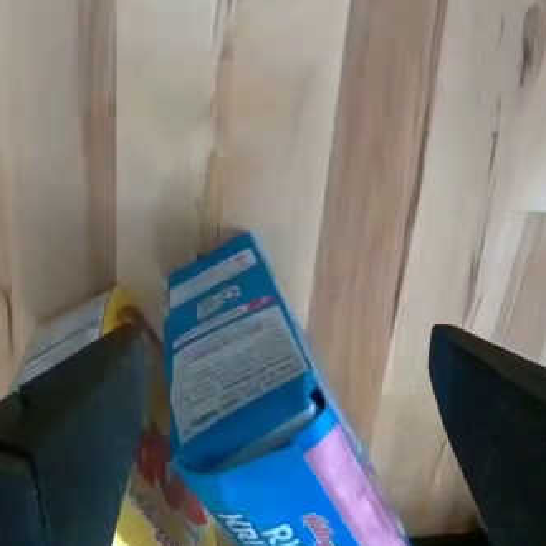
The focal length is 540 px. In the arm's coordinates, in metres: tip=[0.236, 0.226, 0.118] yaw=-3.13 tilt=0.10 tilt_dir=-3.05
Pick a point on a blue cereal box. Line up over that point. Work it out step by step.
Blue cereal box: pixel (272, 465)
Spot straight below the gripper: (243, 194)
Gap right in the image ≈ -0.005 m (measured in the arm's xy plane; from this camera angle, the point appears right of the landing spot)
Gap up in the image ≈ -0.031 m
Image right, in the arm's axes = (cos(yaw), sin(yaw)) = (cos(-3.13), sin(-3.13)) = (-1.000, -0.012)
Image up, in the arm's axes = (-sin(yaw), cos(yaw)) = (0.012, -1.000)
Move = gap right × image right + gap up × image up = -0.005 × (-1.000, -0.012) + (-0.031) × (0.012, -1.000) = (0.005, 0.031) m
Target = tip + move = (0.236, 0.226) + (0.005, 0.031) = (0.241, 0.257) m
Distance to move = √(0.005² + 0.031²) = 0.031 m
Lined up already (within 0.02 m)? 0.031 ≥ 0.02, so no
